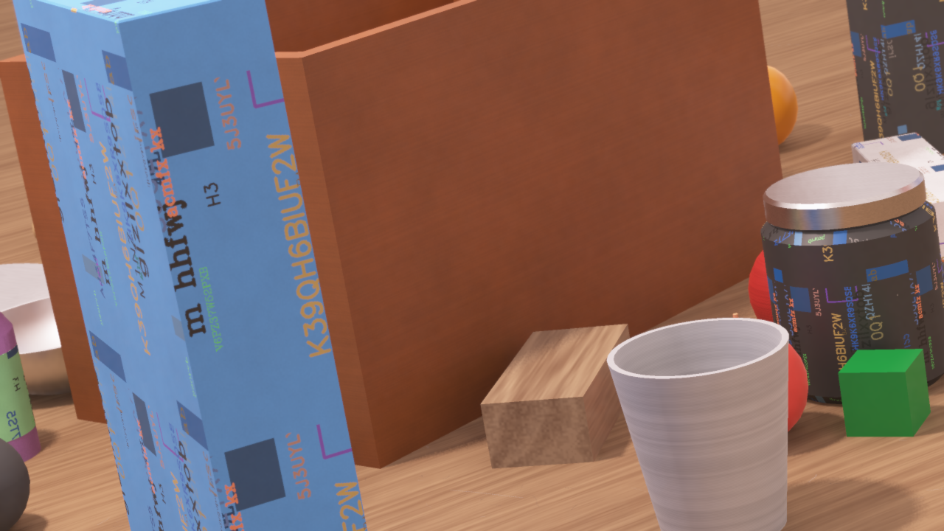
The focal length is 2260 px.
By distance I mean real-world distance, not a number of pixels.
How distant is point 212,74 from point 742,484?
0.319 meters

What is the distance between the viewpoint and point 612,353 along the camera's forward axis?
3.333 ft

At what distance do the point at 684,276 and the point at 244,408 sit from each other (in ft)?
1.842

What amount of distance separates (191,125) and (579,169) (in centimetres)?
49.5

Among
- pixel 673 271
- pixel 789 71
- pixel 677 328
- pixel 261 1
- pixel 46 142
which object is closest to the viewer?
pixel 261 1

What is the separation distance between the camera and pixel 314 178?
1144 mm

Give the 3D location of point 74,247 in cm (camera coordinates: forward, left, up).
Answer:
(97.1, 17.1, 0.8)

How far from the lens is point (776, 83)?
5.566 ft

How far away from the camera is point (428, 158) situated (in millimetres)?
1193

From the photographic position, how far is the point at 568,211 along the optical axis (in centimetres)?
127.8

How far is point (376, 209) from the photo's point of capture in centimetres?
116.7

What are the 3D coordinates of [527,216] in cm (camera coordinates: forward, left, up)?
(125.2, -3.1, 2.7)

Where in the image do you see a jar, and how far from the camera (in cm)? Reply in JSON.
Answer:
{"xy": [854, 268], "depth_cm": 112.5}

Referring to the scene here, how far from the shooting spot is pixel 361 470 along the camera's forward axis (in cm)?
118.2

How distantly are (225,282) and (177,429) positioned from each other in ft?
0.258

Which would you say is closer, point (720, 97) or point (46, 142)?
point (46, 142)

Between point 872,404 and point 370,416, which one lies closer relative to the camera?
point 872,404

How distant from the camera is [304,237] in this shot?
83.9cm
